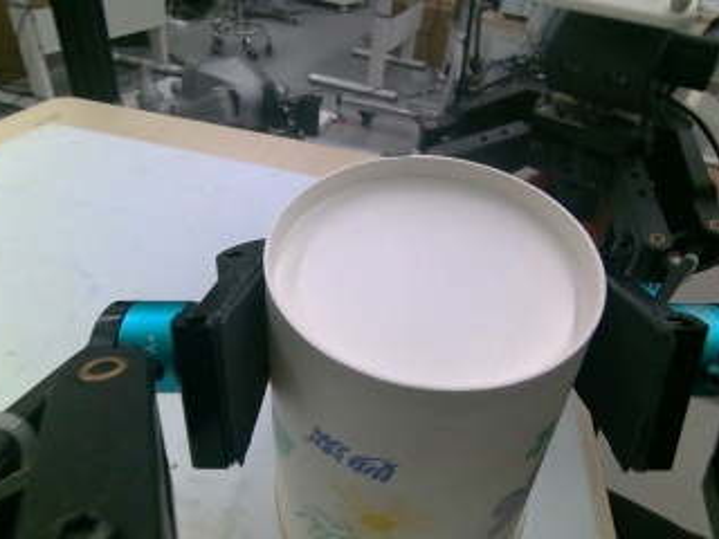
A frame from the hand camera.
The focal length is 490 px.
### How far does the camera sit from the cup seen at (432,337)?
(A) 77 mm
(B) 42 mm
A

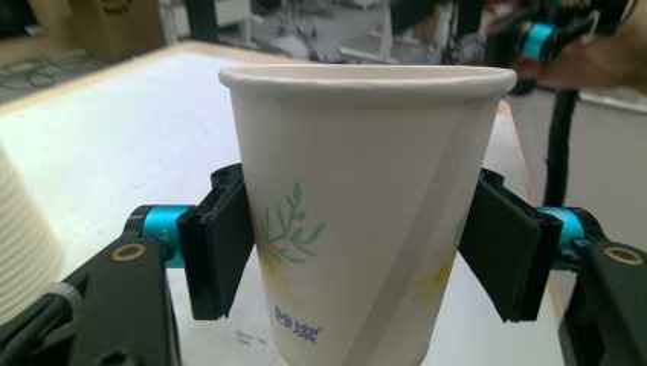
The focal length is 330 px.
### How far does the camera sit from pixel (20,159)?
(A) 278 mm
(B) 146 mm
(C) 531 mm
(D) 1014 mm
A

